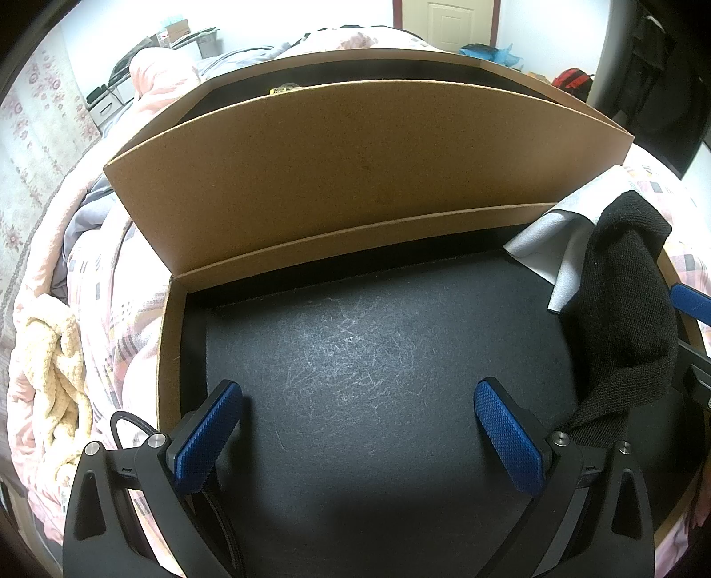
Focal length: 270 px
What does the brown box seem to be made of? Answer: It seems to be made of cardboard.
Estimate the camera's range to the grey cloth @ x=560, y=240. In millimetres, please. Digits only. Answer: 122
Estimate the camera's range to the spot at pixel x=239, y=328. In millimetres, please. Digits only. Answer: 130
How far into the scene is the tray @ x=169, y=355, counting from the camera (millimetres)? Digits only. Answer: 98
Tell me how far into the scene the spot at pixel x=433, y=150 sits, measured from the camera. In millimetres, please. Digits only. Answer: 94
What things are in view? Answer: A cardboard box with a black inside, a black knitted item, a pale grey cloth, patterned bedding, a door and a gripper with blue pads are in view.
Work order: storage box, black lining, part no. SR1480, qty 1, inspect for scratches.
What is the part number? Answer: The part number is SR1480.
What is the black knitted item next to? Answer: It is next to a pale grey cloth, at the right side of the box.
